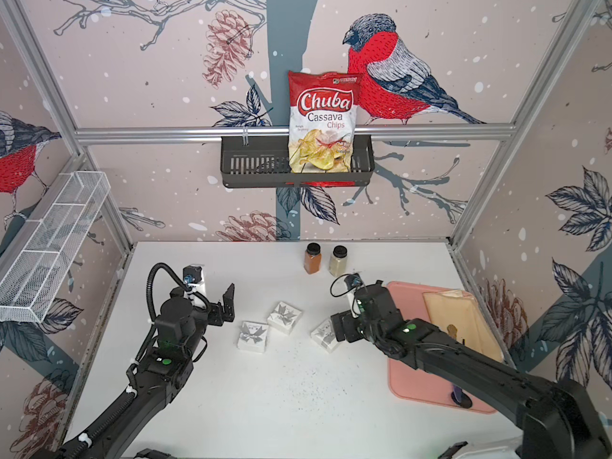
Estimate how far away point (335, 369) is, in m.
0.927
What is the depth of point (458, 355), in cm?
53.9
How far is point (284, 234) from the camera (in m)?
1.253
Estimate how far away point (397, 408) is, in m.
0.868
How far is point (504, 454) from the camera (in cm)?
52.8
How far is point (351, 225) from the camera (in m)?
1.220
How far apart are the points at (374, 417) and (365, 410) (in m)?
0.025
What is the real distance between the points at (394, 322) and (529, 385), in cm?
23.3
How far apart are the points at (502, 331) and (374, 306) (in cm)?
63.2
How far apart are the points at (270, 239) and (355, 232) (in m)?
0.307
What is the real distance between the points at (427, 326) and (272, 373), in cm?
44.5
